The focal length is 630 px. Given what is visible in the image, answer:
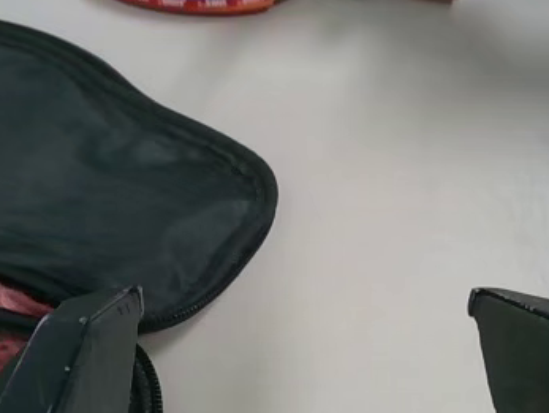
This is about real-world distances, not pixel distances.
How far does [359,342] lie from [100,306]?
0.503 feet

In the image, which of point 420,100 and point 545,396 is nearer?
point 545,396

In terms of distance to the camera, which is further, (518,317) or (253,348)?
(253,348)

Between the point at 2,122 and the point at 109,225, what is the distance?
0.09 m

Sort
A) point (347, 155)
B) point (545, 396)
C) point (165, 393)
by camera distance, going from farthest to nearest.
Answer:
point (347, 155) → point (165, 393) → point (545, 396)

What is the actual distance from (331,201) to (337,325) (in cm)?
6.4

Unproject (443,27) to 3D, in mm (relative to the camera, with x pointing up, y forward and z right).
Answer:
(103, 371, 98)

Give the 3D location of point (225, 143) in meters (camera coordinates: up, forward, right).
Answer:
(0.028, 0.285, -0.022)

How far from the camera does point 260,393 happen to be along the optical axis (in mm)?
206

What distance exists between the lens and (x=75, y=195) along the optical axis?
26.2 centimetres

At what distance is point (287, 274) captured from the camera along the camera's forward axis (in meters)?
0.24

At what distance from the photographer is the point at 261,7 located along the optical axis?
1.243 feet

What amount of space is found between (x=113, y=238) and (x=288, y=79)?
138 mm

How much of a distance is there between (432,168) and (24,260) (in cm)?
17.9

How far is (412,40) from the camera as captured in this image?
36.1 cm

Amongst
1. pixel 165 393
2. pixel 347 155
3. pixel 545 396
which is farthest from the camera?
pixel 347 155

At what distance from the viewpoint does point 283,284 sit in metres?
0.24

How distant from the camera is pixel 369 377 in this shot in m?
0.21

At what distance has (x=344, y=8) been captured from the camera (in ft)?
1.26

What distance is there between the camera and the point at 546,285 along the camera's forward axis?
0.793 feet

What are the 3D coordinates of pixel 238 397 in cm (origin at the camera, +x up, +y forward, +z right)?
(-6.4, 20.4, -1.2)

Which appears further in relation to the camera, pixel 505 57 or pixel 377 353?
pixel 505 57

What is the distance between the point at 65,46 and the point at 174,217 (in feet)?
0.45
